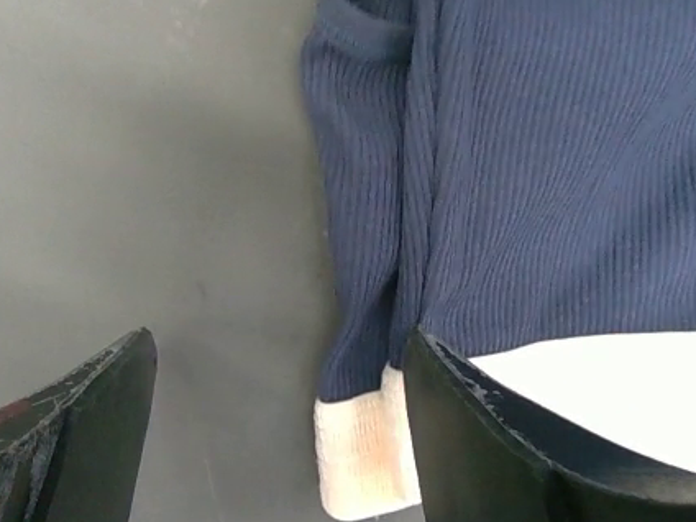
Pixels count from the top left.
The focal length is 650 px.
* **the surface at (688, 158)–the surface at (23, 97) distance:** 16 cm
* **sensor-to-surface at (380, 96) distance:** 14 cm
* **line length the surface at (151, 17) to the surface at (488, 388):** 10 cm
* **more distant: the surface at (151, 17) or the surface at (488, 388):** the surface at (151, 17)
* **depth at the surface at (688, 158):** 17 cm
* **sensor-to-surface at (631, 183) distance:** 17 cm
